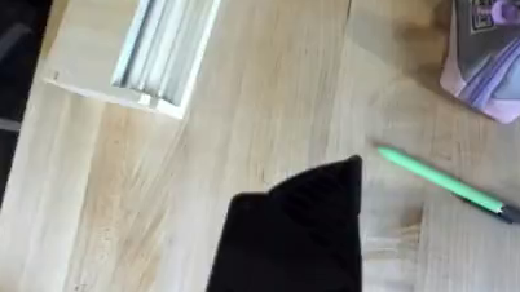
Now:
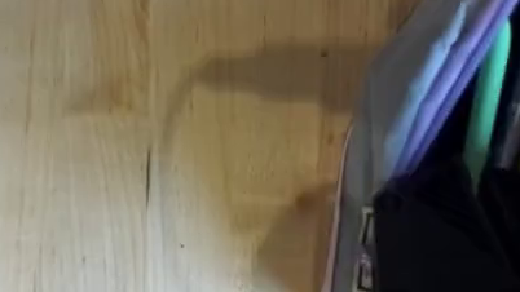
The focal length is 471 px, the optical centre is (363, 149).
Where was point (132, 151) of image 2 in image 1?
out of view
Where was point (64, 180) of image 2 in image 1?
[302, 8]
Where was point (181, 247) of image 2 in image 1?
[363, 47]
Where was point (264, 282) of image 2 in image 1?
[409, 69]
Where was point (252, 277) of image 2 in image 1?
[403, 66]
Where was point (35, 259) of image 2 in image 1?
[279, 50]
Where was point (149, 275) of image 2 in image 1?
[342, 62]
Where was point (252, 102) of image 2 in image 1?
out of view
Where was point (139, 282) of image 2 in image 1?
[336, 65]
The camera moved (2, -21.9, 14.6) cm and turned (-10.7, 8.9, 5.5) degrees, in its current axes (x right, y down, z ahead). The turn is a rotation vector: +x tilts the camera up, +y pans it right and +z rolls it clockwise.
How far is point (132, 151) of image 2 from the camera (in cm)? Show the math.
In image 1: out of view, so can't triangulate
Depth ≈ 25.1 cm
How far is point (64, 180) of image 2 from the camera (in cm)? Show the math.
In image 1: (302, 8)
Lens distortion: small
Corrected for the turn = (302, 8) rotated by (10.7, -8.9, -5.5) degrees = (198, -91)
Parallax in y = -91 - 180 = -271 px
Pixels from centre = -91 - 149 = -240 px
Depth = (focal length · move down - pixels from centre · move ahead) / parallax = (471 · (-21.9) - (-240) · 14.6) / (-271) = (-10314.9 - (-3504)) / (-271) = -6810.9 / (-271) = 25.1 cm
